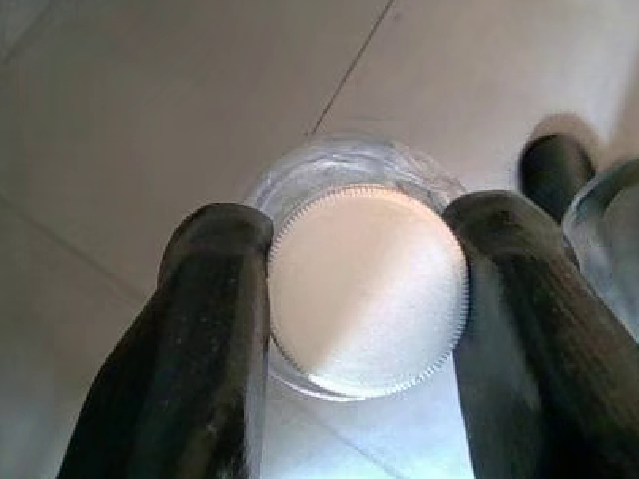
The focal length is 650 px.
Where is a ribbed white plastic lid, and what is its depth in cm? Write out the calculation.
Pixel: (368, 283)
Endpoints: (369, 186), (369, 395)
Span in pixels = 395 - 186 = 209 px
Real span ≈ 3.0 cm
Distance from the camera = focal length · real span / span in pixels = 650 · 3.0 / 209 = 9.3 cm
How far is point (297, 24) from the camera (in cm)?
63.7
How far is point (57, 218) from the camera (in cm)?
74.4
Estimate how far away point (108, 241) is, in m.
0.731
